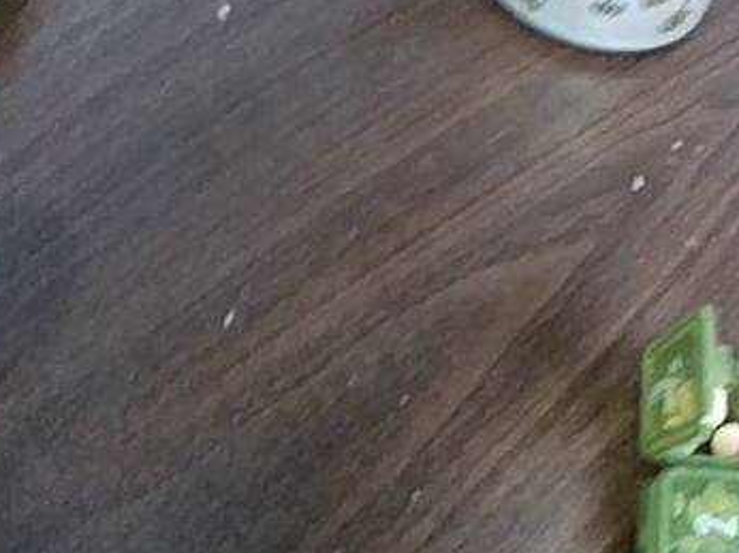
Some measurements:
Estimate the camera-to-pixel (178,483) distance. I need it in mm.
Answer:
approximately 184 millimetres
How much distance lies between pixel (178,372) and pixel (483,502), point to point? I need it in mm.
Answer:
approximately 91 millimetres
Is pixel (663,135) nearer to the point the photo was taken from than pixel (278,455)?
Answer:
no
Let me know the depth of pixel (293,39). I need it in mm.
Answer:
approximately 234 millimetres
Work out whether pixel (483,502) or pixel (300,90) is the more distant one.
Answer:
pixel (300,90)
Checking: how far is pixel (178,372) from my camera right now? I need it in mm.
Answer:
approximately 195 millimetres
